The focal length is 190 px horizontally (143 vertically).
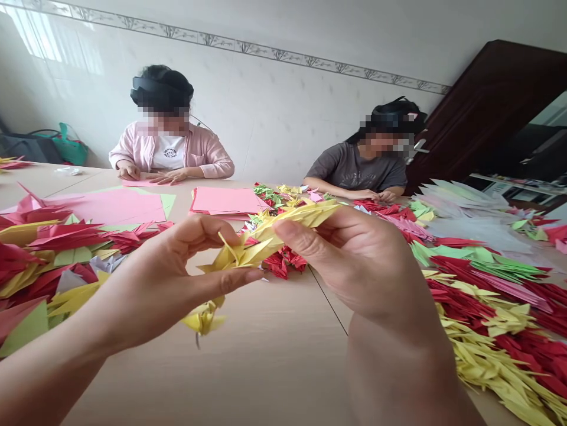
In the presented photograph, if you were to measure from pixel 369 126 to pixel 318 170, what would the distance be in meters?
0.339

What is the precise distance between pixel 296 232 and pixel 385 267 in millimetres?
54

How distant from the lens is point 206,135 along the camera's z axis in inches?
32.07

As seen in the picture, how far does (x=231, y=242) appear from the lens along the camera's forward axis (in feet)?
0.443

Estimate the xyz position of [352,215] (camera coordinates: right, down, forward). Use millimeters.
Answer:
(42, 3, 131)

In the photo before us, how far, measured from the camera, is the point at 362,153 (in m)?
1.070

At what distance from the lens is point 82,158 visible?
4.434 feet

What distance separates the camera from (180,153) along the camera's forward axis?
771mm

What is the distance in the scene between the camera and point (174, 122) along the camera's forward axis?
0.675 m

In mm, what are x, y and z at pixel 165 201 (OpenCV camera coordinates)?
(-392, -51, 556)

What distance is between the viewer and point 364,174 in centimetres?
116.5

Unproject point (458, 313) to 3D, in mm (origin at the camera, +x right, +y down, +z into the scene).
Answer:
(306, 239, 409)

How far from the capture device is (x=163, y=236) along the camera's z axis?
0.109 metres

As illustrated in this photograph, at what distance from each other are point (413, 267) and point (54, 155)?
220.6 cm

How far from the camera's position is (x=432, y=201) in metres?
1.074
